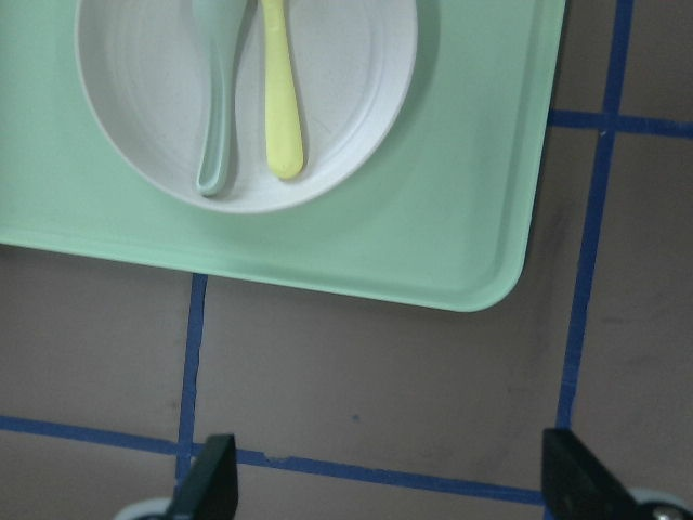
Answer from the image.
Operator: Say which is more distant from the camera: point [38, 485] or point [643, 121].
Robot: Point [38, 485]
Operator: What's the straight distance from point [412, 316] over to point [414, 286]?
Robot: 2.0 centimeters
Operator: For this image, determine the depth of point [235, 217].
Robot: 31.8 centimeters
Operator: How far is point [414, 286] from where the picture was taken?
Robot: 31.1 centimeters
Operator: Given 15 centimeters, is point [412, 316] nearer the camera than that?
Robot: No
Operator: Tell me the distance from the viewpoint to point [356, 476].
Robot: 32.7 centimeters
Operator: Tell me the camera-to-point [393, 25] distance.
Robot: 29.1 centimeters
